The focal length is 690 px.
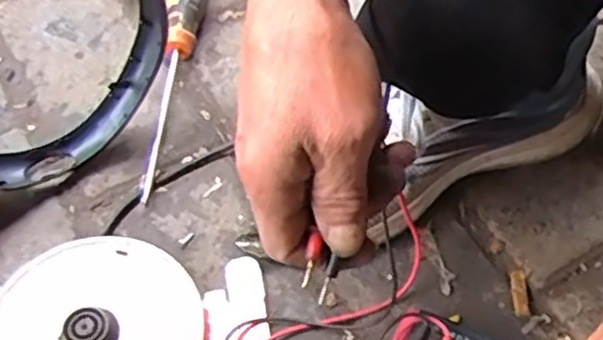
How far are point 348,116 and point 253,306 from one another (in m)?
0.233

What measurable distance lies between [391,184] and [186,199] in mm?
226

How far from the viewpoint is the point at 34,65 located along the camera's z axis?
0.612 m

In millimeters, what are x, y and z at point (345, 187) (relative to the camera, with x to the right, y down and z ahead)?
(20, 8, 305)

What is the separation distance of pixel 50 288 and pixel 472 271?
0.298 m

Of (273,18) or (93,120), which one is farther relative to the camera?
(93,120)

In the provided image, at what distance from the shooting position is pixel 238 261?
19.40 inches

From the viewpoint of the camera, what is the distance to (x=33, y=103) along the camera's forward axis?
0.593 metres

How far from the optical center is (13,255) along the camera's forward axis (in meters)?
0.512

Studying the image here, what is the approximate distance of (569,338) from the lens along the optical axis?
0.468 m

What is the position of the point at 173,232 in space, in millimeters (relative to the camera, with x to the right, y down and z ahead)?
(-95, 47, 517)

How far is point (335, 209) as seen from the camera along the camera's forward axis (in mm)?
314

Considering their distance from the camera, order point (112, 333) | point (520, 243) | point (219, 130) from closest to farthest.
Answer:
1. point (112, 333)
2. point (520, 243)
3. point (219, 130)

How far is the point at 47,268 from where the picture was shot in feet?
1.589

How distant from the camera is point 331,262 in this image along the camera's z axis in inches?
13.19

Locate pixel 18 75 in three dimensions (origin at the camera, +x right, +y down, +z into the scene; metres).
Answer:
(-0.238, -0.078, 0.607)

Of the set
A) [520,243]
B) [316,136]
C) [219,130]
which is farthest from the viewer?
[219,130]

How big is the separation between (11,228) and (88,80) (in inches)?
5.83

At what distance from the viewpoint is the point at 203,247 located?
1.674 feet

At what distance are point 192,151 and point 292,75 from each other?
284 millimetres

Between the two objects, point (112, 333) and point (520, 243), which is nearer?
point (112, 333)

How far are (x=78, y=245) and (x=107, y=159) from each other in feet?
0.282

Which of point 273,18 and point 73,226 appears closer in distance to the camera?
point 273,18
